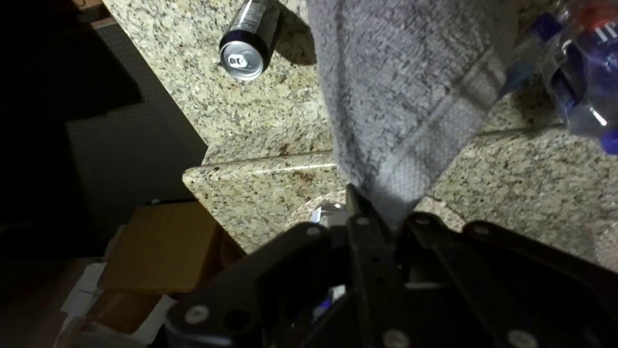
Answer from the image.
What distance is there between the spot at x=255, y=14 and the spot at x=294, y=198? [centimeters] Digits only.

32.6

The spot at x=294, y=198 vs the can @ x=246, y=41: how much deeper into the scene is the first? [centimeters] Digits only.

23.9

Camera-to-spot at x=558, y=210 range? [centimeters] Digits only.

65.5

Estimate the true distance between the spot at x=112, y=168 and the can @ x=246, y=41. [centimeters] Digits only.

225.6

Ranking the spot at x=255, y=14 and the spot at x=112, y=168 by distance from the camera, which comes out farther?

spot at x=112, y=168

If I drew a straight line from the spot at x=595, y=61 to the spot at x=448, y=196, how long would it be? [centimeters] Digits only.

31.0

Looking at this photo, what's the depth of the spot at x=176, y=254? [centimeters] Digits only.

203.9

